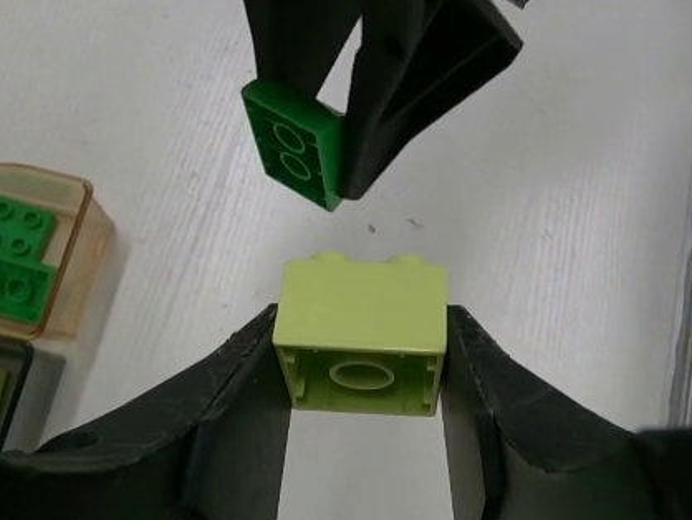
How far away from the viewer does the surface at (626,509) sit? 3.8 cm
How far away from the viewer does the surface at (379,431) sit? 37.7 cm
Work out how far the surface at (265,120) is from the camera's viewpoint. 21.3 cm
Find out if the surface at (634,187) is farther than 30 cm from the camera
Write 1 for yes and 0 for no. 1
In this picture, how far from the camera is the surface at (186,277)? 38.3 cm
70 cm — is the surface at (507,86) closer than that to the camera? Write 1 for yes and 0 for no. 1
